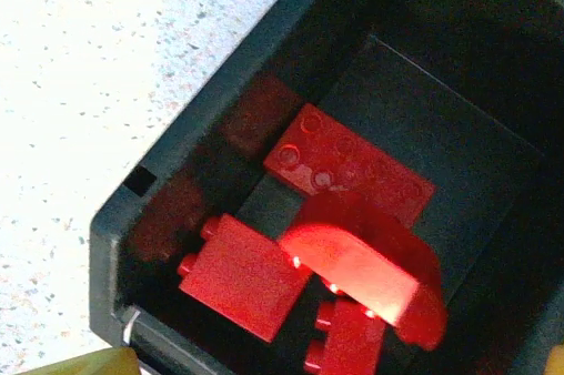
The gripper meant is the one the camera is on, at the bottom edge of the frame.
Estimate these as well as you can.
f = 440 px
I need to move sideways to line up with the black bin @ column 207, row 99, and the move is 3.9 centimetres left.
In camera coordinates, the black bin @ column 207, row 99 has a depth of 12.6 centimetres.
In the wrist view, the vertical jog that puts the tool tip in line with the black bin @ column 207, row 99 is 4.5 centimetres up.
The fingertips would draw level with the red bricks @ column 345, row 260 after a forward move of 5.5 centimetres.
